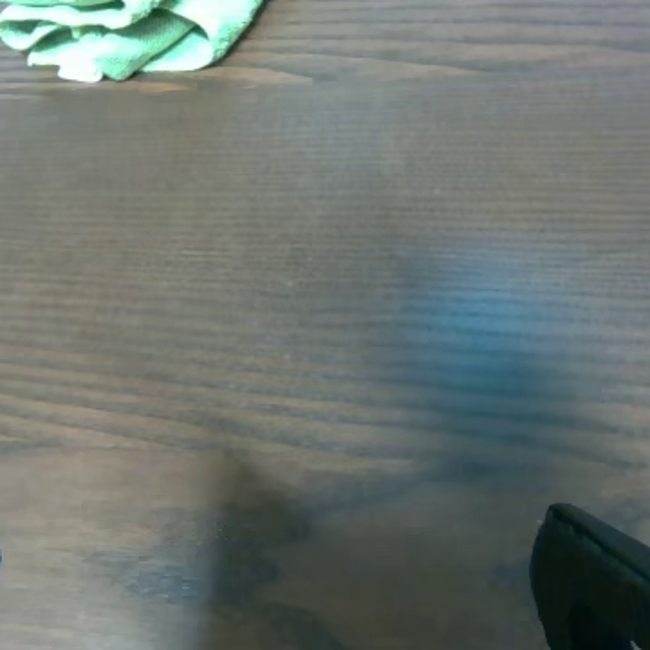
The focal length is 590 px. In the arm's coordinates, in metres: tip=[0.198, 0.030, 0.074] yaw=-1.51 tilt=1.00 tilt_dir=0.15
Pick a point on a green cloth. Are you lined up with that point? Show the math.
Green cloth: at (112, 38)
Spot straight below the gripper: (295, 595)
Gap right in the image ≈ -0.079 m
Gap up in the image ≈ 0.245 m
Image right, in the arm's axes = (cos(yaw), sin(yaw)) = (cos(-1.51), sin(-1.51)) = (0.061, -0.998)
Image up, in the arm's axes = (-sin(yaw), cos(yaw)) = (0.998, 0.061)
Move = gap right × image right + gap up × image up = -0.079 × (0.061, -0.998) + 0.245 × (0.998, 0.061) = (0.240, 0.094) m
Goal = tip + move = (0.198, 0.030) + (0.240, 0.094) = (0.438, 0.124) m
Distance to move = √(0.240² + 0.094²) = 0.258 m
Lined up (within 0.02 m)? 0.258 ≥ 0.02, so no
